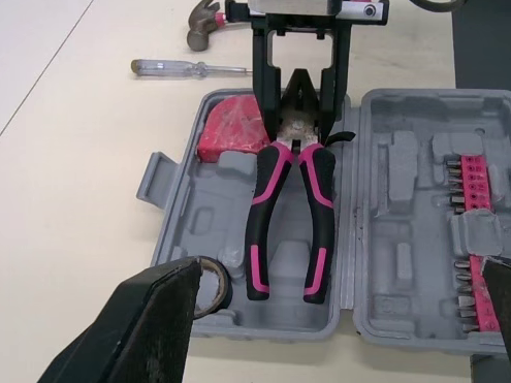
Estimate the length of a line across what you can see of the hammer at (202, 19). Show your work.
Physical size: about 2.9 cm
Endpoints: (192, 12), (216, 29)
Apparent size = sqrt((216 - 192)^2 + (29 - 12)^2) = 29 px
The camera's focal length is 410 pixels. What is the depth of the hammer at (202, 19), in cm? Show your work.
Depth = focal length * physical size / apparent size = 410 * 2.9 / 29 = 41.0 cm
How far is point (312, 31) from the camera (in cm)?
24.2
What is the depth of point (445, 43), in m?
0.367
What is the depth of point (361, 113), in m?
0.303
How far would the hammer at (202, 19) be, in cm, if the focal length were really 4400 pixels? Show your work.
Depth = focal length * physical size / apparent size = 4400 * 2.9 / 29 = 440.0 cm
